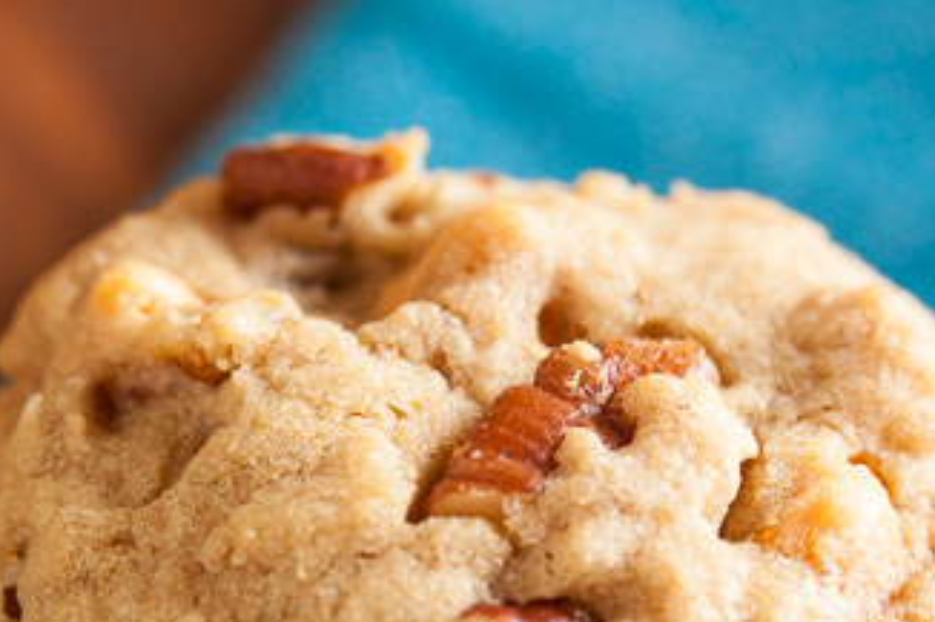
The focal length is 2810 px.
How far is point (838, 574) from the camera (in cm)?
14.1
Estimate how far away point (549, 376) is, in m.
0.15
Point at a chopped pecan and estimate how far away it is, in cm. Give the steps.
Location: (549, 419)
Edges: (425, 505), (692, 342)
Size in the image = √((692 − 425)² + (505 − 342)²) = 313 px
Physical size ≈ 1.6 cm
Depth = focal length × physical size / size in the image = 2810 × 1.6 / 313 = 14.4 cm
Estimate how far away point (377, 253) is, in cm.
16.3
